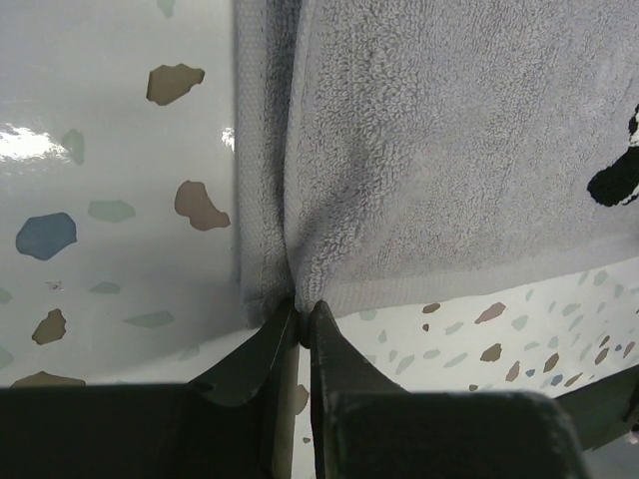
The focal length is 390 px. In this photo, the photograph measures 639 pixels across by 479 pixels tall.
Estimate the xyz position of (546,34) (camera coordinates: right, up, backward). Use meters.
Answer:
(0.081, 0.076, -0.141)

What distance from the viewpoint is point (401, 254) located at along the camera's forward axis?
6.47 inches

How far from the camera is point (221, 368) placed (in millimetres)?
83

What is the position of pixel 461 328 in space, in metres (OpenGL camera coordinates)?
(0.073, -0.047, -0.210)

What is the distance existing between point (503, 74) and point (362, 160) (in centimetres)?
6.4

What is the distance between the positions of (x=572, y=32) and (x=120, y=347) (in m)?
0.199

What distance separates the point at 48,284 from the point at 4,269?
0.011 meters

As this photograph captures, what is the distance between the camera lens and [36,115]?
91 mm

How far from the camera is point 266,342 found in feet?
0.323

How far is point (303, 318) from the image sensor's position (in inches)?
4.98

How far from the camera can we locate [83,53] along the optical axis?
89 mm

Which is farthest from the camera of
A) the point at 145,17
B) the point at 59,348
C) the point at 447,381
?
the point at 447,381

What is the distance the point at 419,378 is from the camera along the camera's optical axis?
0.217 metres

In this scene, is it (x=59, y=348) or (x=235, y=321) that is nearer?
(x=59, y=348)

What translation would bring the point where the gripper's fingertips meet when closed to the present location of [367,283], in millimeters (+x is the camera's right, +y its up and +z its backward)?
(26, 7, -17)

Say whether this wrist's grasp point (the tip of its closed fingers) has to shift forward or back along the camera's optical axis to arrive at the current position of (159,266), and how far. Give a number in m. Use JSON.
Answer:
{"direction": "back", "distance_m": 0.026}

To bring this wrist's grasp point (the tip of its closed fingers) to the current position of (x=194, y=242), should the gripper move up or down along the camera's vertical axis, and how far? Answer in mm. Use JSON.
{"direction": "up", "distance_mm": 24}

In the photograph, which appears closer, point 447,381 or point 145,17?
point 145,17

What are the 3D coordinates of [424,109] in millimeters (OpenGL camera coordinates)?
(35, 47, -137)

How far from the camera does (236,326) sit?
0.146m

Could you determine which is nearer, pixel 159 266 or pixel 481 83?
pixel 159 266

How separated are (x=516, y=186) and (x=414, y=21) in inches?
3.55

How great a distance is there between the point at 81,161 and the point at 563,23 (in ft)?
0.546

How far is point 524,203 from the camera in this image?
181mm

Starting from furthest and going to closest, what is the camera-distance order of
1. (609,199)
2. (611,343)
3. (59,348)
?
1. (611,343)
2. (609,199)
3. (59,348)

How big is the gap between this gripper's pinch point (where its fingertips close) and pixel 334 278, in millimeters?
16
